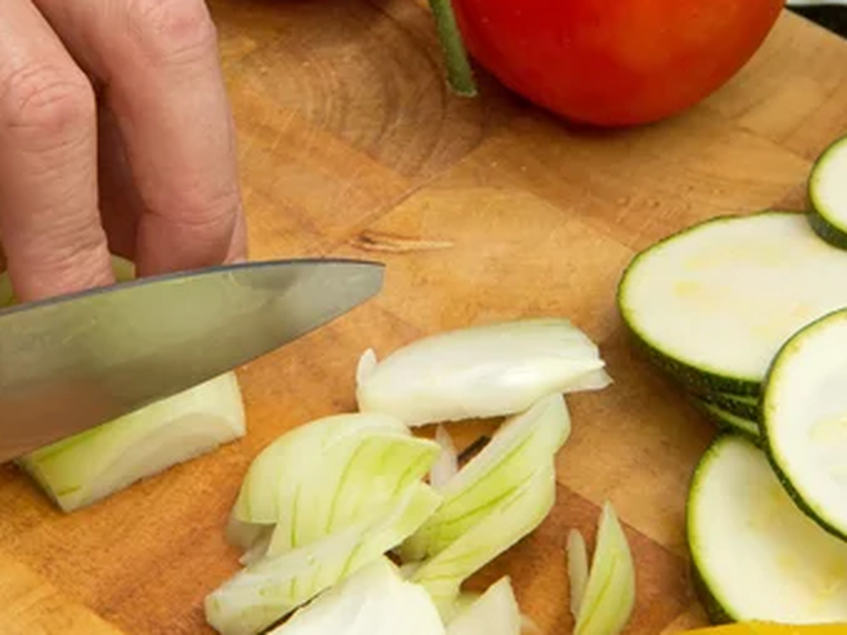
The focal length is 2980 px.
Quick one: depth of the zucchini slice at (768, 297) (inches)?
24.2 inches
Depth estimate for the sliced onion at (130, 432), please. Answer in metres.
0.589 metres
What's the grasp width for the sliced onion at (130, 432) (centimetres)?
4.5 centimetres
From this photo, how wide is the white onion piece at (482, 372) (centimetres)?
1.8 centimetres
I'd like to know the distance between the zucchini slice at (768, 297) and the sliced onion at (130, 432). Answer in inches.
5.3 inches
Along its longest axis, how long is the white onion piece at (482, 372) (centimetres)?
4.9 centimetres
